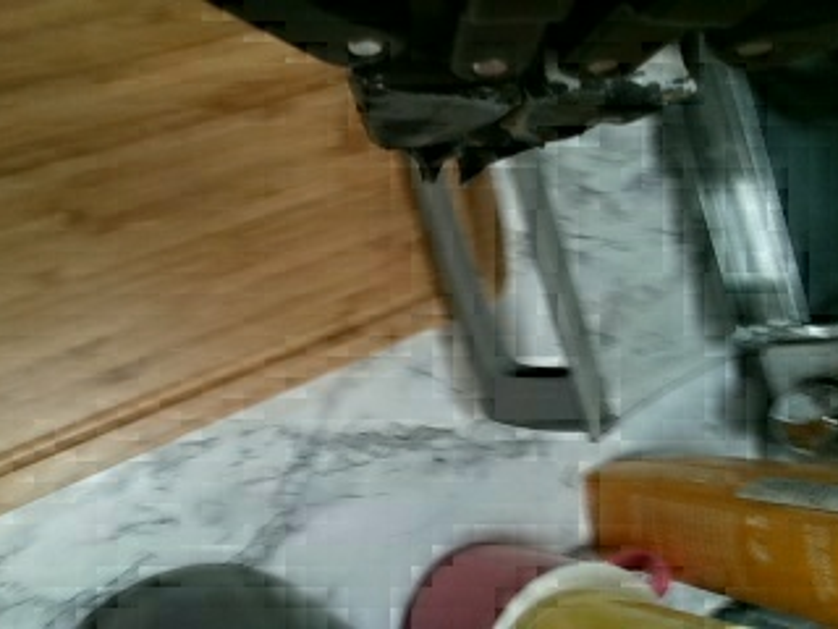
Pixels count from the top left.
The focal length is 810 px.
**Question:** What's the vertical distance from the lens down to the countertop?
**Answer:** 0.385 metres

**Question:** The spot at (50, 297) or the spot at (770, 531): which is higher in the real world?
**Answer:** The spot at (770, 531)

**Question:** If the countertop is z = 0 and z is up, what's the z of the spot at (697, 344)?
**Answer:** 0.000 metres

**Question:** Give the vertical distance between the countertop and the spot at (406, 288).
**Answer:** 0.017 metres

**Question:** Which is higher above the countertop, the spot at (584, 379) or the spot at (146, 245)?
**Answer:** The spot at (584, 379)

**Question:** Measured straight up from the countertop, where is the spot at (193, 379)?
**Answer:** 0.016 metres

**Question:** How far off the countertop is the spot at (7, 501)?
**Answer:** 0.017 metres

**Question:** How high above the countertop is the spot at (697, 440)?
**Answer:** 0.000 metres

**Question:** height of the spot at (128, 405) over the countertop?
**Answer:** 0.016 metres

